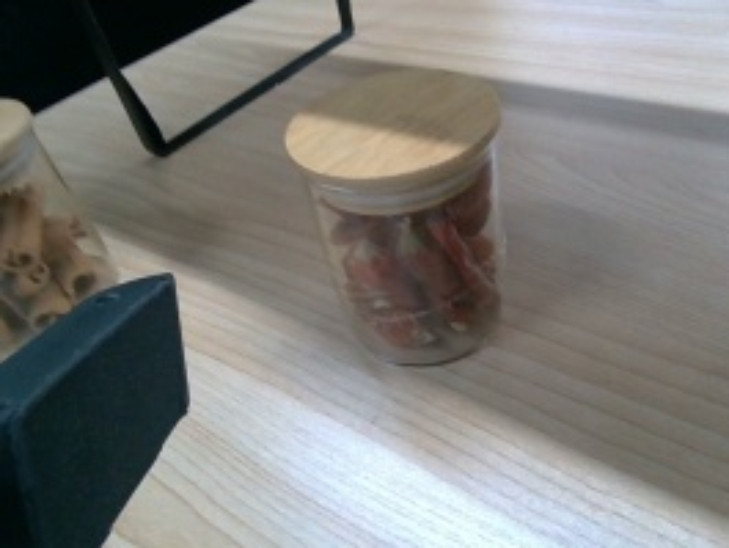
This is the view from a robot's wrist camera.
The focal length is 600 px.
depth of point (53,287)
I need it in cm. Answer in JSON. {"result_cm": 27.1}
Which of point (116,370) and point (202,89) is the camera farther from? Answer in JSON. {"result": "point (202,89)"}
Of point (469,180) and point (683,1), which has the smaller depth? Answer in JSON. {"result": "point (469,180)"}
Looking at this photo, is point (430,444) or point (595,108) farther from where the picture was taken? Answer in JSON. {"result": "point (595,108)"}
Could you work out the distance between point (595,108) and point (430,444) in cm? Answer in JSON. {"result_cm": 24.1}
Could you tell me how far apart point (202,89) and point (53,287) really are in cm? Answer in JSON. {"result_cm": 26.2}
